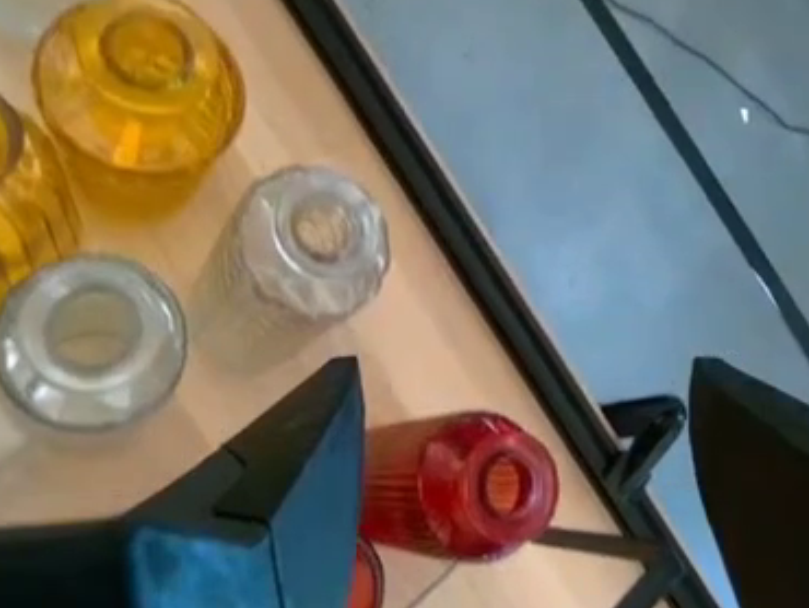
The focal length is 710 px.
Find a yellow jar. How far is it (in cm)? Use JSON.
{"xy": [138, 79], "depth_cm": 23.9}
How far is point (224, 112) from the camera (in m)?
0.263
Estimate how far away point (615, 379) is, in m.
1.533
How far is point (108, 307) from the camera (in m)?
0.188
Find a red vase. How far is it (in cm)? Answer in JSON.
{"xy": [458, 471], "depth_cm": 22.6}
